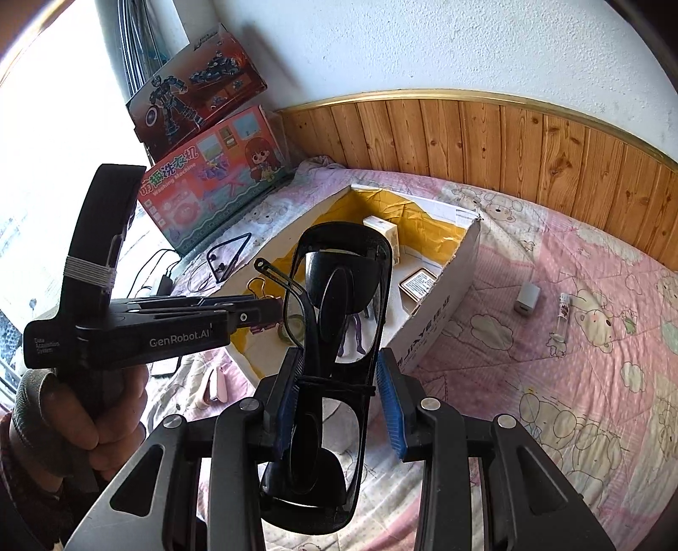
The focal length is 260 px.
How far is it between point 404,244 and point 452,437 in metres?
0.38

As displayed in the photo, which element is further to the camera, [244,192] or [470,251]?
[244,192]

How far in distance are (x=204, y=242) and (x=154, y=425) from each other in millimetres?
517

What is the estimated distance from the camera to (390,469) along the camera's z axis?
0.23 meters

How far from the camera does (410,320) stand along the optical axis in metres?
0.21

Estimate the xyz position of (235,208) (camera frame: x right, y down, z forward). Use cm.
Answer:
(-33.7, -25.6, 77.9)

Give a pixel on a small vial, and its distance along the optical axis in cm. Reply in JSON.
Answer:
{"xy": [562, 318], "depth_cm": 26.4}

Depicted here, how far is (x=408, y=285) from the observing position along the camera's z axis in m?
0.33

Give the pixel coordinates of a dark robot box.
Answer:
(195,80)

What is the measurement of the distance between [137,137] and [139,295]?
535mm

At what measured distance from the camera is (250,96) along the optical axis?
1.944ft

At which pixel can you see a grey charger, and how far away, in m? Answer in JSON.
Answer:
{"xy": [528, 299], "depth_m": 0.289}

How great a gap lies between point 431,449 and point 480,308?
0.32 meters

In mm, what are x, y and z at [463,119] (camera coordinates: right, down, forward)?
(261, -353, 419)

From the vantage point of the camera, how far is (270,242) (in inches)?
13.85

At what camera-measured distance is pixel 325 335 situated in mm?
106

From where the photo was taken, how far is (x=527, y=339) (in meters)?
0.27

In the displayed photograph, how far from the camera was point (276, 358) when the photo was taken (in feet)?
1.19

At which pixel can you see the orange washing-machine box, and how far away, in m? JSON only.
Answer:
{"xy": [211, 186], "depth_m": 0.693}

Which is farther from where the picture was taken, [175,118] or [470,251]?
[175,118]

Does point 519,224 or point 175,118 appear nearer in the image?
point 519,224
